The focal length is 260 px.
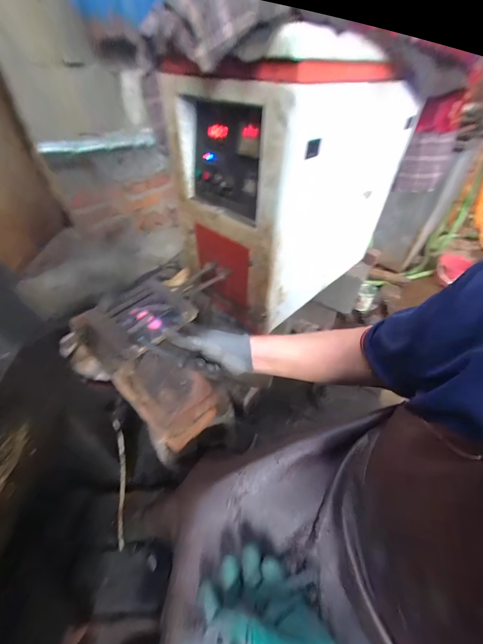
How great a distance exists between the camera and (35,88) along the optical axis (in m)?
1.12

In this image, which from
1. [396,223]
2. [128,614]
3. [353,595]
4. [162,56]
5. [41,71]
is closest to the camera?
[353,595]

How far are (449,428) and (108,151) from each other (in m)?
1.29

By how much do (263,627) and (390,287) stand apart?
155.1 centimetres

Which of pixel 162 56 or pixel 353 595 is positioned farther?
pixel 162 56

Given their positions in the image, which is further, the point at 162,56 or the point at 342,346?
the point at 162,56

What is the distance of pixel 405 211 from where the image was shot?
138.1 cm

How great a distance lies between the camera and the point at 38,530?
0.60 metres

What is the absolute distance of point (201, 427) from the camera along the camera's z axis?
530 mm

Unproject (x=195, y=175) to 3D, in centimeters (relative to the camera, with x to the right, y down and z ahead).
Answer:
(-10.5, -33.5, 59.6)

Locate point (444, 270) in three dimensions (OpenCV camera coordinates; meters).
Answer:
(1.176, -0.296, 1.504)

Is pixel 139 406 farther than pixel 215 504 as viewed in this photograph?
Yes

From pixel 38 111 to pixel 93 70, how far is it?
0.42 meters

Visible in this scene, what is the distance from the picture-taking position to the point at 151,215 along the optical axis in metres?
1.25

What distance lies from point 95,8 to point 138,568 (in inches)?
62.98

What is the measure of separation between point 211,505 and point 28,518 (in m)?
0.56

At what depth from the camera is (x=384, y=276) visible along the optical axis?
1.48 metres

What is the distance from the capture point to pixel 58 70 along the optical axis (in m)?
1.04

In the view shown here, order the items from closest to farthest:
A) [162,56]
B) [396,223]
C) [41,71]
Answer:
[162,56]
[41,71]
[396,223]

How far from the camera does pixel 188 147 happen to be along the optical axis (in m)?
0.58

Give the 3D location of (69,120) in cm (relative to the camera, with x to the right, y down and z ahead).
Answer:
(-81.3, -94.9, 122.6)

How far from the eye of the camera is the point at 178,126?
0.56 m

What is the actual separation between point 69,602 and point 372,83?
116.8cm
